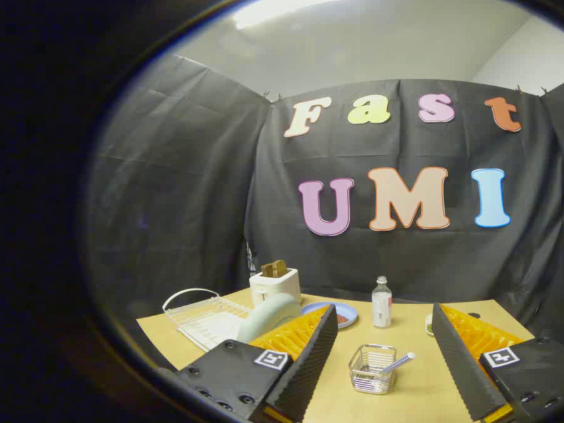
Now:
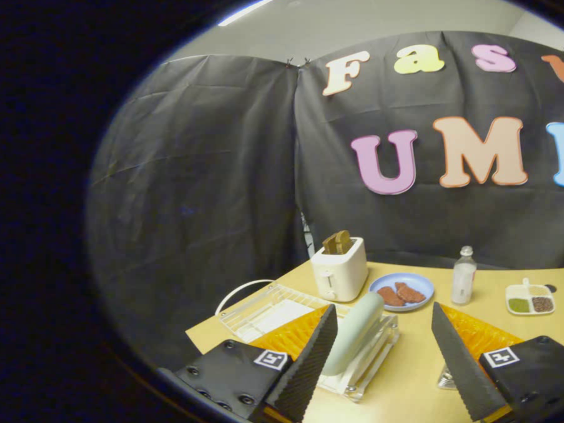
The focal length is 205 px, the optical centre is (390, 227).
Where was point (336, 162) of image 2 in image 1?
[284, 202]
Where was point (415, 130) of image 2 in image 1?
[352, 179]
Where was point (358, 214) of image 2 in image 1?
[298, 252]
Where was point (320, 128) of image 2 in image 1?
[275, 168]
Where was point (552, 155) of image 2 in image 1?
[475, 199]
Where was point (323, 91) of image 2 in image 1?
[285, 132]
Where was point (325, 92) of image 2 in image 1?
[286, 133]
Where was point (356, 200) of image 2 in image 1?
[298, 239]
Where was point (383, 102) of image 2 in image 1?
[331, 150]
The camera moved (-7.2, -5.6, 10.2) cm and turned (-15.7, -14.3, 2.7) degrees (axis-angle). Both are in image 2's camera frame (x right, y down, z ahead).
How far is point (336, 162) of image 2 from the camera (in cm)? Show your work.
Match in image 1: (284, 202)
Lens distortion: too large to triangulate
Depth ~ 92.2 cm
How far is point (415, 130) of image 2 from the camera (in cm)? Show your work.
Match in image 1: (352, 179)
Lens distortion: too large to triangulate
Depth ~ 76.8 cm
